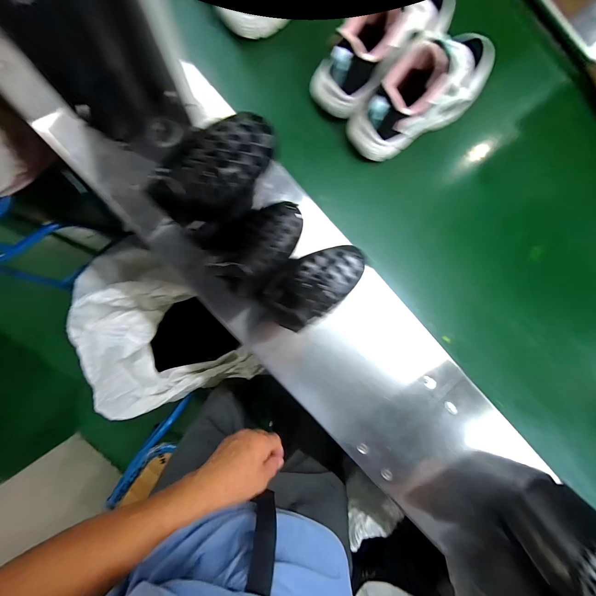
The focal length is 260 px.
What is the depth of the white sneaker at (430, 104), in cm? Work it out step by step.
Opposite edges: (479, 33), (364, 158)
Physical size across the line of sight ≈ 25.9 cm
Size in pixels = √((479 − 364)² + (158 − 33)²) = 170 px
Depth = focal length × physical size ÷ size in pixels = 260 × 25.9 ÷ 170 = 39.6 cm
